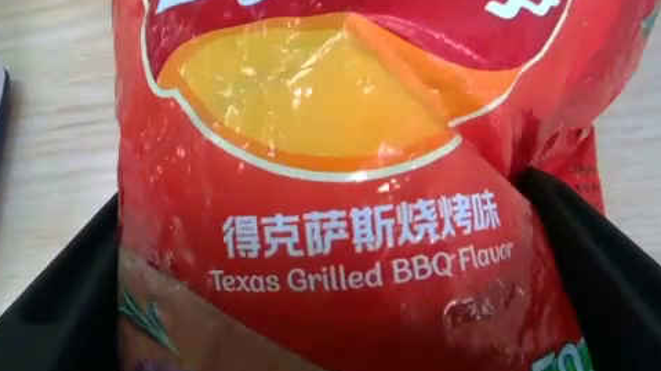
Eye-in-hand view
the depth at the spot at pixel column 86, row 128?
16.2 cm
how far is the spot at pixel column 634, row 101 from the spot at pixel column 112, row 142 in real life
17.5 cm
From this vantage point, how far off is the spot at pixel column 95, row 119?
16.2 cm
Quick one: the spot at pixel column 112, row 142 nearer the lens than the spot at pixel column 634, row 101? Return a boolean.
false
Distance of the spot at pixel column 634, row 139 from the lens?
13.9 cm
